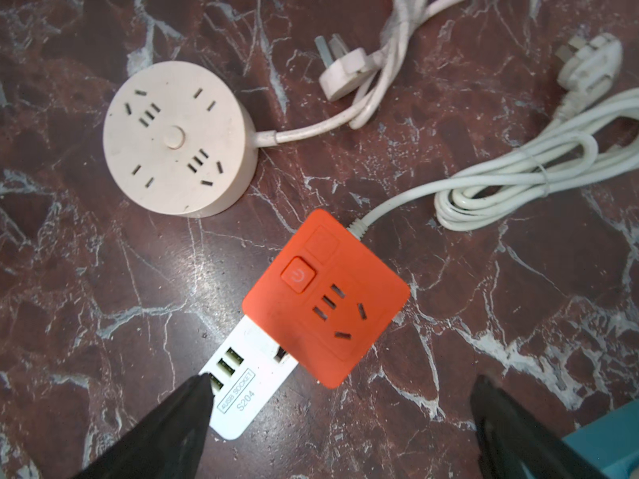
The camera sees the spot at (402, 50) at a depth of 18.3 cm.
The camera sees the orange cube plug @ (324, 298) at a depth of 12.9 cm.
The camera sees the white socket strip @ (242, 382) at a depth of 19.4 cm.
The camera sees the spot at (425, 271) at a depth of 21.0 cm.
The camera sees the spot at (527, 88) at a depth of 20.1 cm.
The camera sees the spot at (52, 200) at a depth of 23.4 cm.
